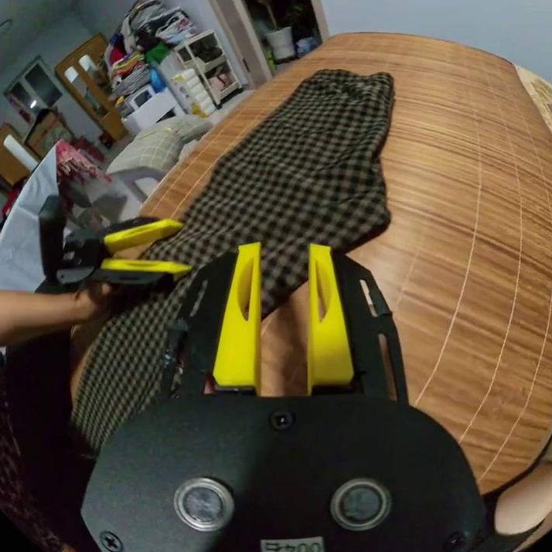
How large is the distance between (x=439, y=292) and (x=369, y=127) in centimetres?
32.7

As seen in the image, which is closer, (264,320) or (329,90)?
(264,320)

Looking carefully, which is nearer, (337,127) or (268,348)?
(268,348)

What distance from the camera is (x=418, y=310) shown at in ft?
0.756

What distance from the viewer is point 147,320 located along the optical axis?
13.43 inches

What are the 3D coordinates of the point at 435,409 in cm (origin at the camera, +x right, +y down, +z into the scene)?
(18.2, 16.1, 18.3)

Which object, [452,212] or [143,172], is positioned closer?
[452,212]

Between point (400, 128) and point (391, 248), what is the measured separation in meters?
0.287

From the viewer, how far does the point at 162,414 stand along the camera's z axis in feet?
0.161

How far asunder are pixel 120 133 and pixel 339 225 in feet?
17.378

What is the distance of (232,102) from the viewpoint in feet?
7.048

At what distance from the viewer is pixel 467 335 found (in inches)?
7.69

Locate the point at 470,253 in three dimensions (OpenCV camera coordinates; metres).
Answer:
(0.268, -0.024, 0.223)

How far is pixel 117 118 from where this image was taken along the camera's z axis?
9.761 ft

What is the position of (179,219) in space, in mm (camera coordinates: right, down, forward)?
(-202, -115, 416)

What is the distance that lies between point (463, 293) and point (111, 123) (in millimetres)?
5503

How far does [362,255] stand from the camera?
28.0 centimetres

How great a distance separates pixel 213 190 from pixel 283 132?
0.660 ft

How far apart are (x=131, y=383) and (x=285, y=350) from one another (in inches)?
11.31

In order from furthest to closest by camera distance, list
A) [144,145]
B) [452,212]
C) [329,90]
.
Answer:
[144,145] → [329,90] → [452,212]

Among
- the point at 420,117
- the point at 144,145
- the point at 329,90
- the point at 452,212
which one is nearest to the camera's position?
the point at 452,212

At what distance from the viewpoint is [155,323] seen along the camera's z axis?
1.090 feet

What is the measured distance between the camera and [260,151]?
41.2 cm
